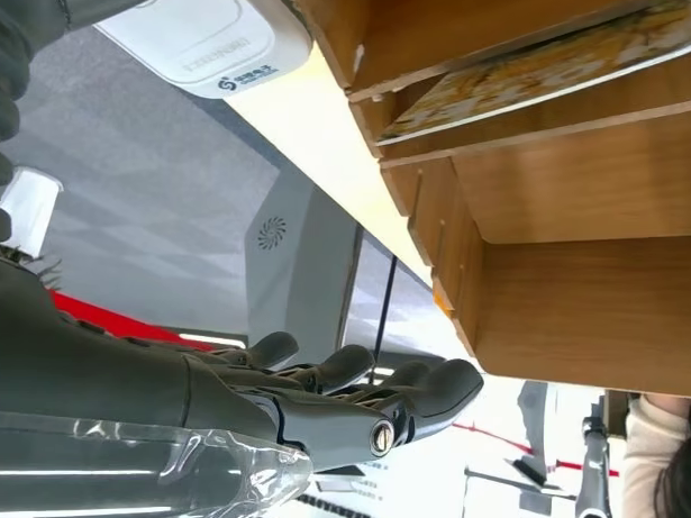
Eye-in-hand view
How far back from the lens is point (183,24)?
7.8 inches

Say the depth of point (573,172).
7.4 inches

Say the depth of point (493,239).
9.0 inches

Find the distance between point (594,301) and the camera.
7.8 inches

